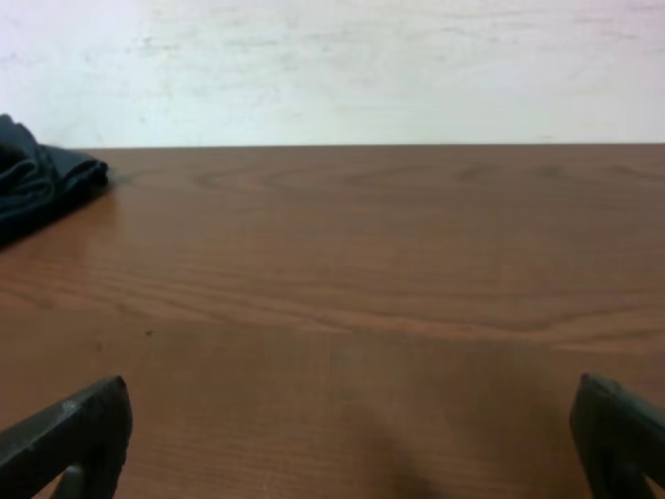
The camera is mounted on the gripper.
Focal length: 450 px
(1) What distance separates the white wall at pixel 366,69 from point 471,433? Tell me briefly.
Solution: The white wall at pixel 366,69 and point 471,433 sit about 443mm from each other.
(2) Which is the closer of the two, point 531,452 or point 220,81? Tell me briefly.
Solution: Between point 531,452 and point 220,81, the one more in the foreground is point 531,452.
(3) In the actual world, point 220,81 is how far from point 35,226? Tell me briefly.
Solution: In the real scene, point 220,81 and point 35,226 are separated by 289mm, point to point.
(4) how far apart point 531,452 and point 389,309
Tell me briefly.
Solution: Point 531,452 and point 389,309 sit about 138mm from each other.
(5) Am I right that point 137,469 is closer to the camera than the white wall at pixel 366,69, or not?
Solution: yep
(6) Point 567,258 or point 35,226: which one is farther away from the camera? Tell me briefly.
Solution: Of point 567,258 and point 35,226, the more remote from the camera is point 35,226.
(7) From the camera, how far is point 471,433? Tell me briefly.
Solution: In this image, the depth of point 471,433 is roughly 256mm.
